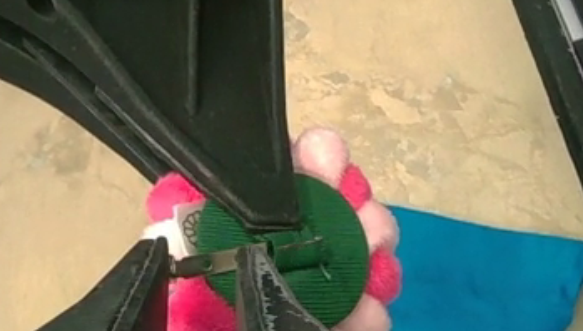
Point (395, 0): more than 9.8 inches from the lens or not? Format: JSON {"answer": true}
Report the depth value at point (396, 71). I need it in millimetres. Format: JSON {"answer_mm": 570}
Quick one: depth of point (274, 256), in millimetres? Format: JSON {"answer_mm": 168}
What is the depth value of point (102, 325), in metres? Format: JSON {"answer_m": 0.096}
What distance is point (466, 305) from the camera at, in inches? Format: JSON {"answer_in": 16.3}
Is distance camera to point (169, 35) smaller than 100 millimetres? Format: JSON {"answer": false}
